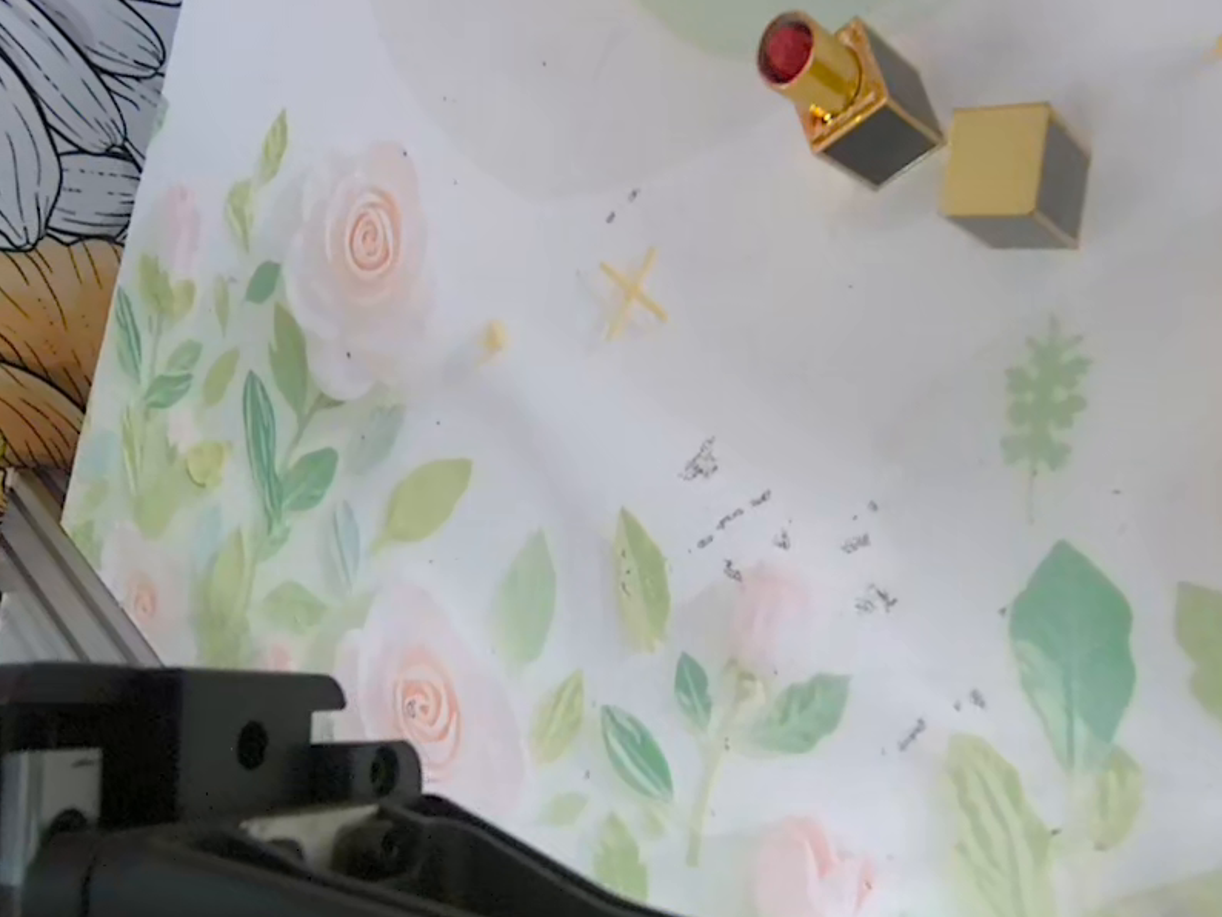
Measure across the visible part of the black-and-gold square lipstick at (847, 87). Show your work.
Physical span ≈ 2.9 cm
Opposite edges: (801, 121), (896, 53)
Span in the image = sqrt((896 - 801)^2 + (121 - 53)^2) = 117 px
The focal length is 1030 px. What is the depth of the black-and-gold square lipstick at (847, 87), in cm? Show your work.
Depth = focal length * physical span / span in the image = 1030 * 2.9 / 117 = 25.5 cm
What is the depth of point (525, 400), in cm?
37.1
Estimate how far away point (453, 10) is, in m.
0.39
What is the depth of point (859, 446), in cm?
29.6
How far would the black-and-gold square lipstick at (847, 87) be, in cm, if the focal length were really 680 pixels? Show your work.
Depth = focal length * physical span / span in the image = 680 * 2.9 / 117 = 16.9 cm
